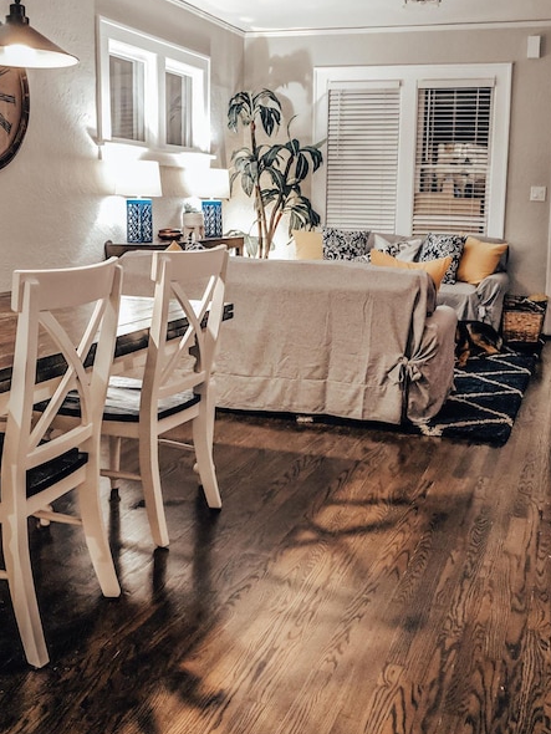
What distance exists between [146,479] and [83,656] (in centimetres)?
69

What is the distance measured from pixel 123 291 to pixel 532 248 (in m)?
4.20

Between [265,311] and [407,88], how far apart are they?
13.0 ft

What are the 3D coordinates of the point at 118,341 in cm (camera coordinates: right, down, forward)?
(-47, -8, 248)

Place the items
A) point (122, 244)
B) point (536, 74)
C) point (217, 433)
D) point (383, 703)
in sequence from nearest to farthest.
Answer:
1. point (383, 703)
2. point (217, 433)
3. point (122, 244)
4. point (536, 74)

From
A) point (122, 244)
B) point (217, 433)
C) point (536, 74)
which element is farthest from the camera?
point (536, 74)

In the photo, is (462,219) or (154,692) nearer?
(154,692)

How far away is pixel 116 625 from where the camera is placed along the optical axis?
7.40ft

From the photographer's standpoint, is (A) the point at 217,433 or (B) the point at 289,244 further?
(B) the point at 289,244

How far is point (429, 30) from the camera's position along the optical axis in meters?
7.04

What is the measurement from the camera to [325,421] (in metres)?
4.26

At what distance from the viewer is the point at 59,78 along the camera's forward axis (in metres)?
4.90

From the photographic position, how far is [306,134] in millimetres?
7590

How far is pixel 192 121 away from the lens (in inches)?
269

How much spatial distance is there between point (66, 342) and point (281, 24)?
5.90 m

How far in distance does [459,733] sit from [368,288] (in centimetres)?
244

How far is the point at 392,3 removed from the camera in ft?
20.5

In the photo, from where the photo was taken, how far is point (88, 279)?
209cm

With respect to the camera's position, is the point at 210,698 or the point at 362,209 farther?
the point at 362,209

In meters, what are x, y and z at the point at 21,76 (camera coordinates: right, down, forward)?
(-1.42, -1.63, 4.54)

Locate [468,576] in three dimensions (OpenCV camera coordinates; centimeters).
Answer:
(60, 65, 257)

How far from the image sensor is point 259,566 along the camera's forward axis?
8.58 ft

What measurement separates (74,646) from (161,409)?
0.86 meters
